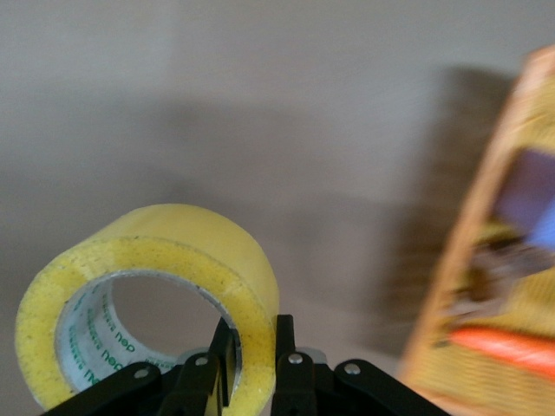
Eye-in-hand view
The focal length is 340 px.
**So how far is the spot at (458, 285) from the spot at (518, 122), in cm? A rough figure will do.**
Around 15 centimetres

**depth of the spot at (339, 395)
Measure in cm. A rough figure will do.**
Around 11 centimetres

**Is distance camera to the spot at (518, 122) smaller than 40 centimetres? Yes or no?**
Yes

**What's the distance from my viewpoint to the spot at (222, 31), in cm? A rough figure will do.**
Around 28 centimetres

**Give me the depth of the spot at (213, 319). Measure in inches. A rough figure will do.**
Around 14 inches

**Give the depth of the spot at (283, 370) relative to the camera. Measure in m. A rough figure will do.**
Around 0.11 metres

